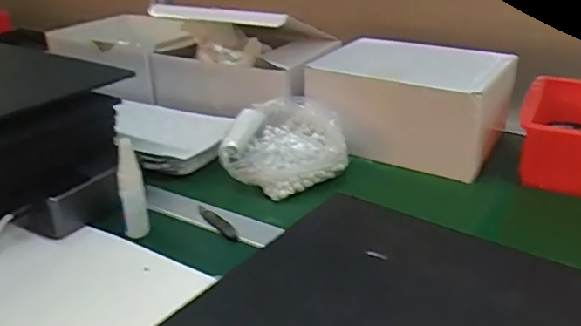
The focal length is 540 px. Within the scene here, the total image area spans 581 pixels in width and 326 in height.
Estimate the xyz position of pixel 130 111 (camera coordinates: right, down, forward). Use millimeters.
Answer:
(-204, -66, 681)

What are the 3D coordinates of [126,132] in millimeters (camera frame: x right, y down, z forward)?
(-208, -39, 676)

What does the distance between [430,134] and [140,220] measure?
0.361 metres

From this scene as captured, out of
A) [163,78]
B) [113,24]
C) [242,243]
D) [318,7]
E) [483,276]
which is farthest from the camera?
[318,7]

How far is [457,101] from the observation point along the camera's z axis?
0.635 m

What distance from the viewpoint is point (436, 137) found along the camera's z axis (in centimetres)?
66.5

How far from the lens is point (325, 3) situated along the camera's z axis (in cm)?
183.2

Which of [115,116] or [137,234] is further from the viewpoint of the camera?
[115,116]

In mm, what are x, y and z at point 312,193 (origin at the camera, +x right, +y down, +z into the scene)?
(28, 38, 674)

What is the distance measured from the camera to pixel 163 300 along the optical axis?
0.468 metres

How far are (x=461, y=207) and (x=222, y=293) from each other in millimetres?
408

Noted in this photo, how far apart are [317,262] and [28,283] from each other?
271 millimetres

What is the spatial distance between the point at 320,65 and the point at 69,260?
0.408m

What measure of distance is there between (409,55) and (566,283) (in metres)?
0.383

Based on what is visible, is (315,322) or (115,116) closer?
(315,322)

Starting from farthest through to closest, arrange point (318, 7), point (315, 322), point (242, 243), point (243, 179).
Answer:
point (318, 7) > point (243, 179) > point (242, 243) > point (315, 322)

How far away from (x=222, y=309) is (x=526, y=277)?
0.279m

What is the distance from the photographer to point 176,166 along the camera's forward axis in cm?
69.0

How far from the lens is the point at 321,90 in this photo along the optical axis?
2.379 ft

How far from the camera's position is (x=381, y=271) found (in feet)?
1.661

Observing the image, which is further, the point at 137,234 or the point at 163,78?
the point at 163,78

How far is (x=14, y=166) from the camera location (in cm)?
54.8

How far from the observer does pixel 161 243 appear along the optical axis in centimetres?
57.1
